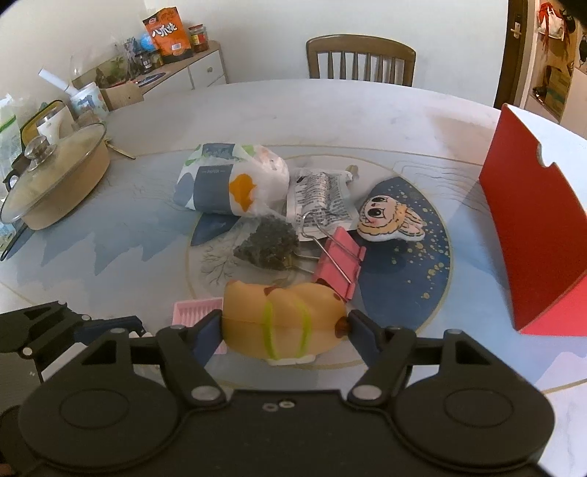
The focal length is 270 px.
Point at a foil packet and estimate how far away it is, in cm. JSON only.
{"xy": [322, 196], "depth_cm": 25.3}
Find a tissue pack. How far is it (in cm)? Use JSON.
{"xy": [229, 184], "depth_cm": 24.6}
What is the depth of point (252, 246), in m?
0.215
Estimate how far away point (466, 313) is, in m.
0.181
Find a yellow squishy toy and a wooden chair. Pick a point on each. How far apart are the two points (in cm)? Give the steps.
Yellow squishy toy: at (282, 322), depth ~ 11.9 cm
Wooden chair: at (362, 44), depth ~ 84.2 cm
Offset across the image ~ 91.5 cm
Depth offset = 84.2 - 11.9 = 72.3 cm
Distance = sqrt(offset across the image**2 + depth offset**2) = sqrt(91.5**2 + 72.3**2) = 116.6 cm
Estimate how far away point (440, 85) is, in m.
0.922
